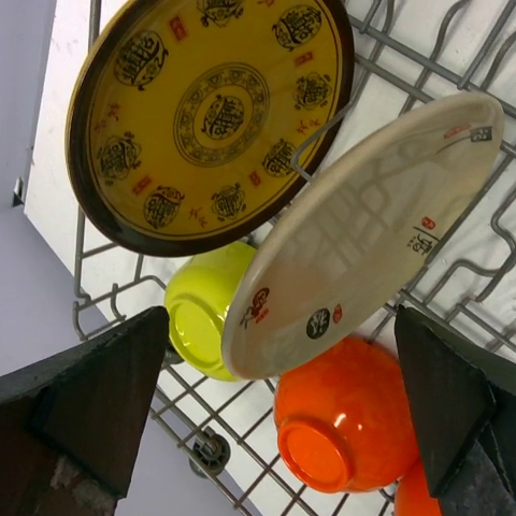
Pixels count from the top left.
**Question:** If the image were mistakenly rotated 180 degrees, which side of centre would the plate near column 355, row 237 land on, right or left?
(A) right (B) left
**Answer:** B

**Question:** Splitting the photo down the middle, which half would be wrong to throw away if the part of the plate near column 355, row 237 is needed, left or right?
(A) left (B) right
**Answer:** B

